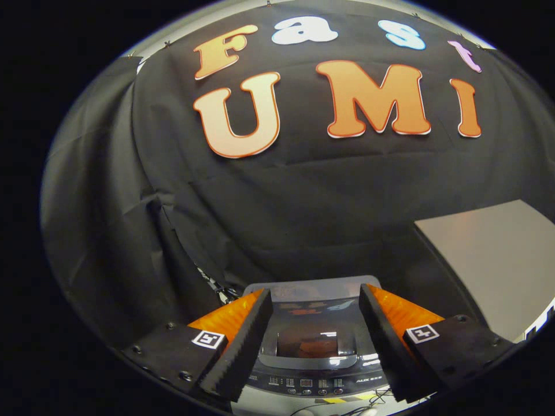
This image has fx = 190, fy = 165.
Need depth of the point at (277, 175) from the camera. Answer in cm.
67.0 centimetres.
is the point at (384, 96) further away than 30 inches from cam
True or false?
False.
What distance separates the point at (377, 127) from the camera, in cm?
51.2 centimetres.
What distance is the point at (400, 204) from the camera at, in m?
0.621 metres.
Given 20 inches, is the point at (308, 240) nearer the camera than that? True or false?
False.
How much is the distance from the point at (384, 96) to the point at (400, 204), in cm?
48.8 centimetres.
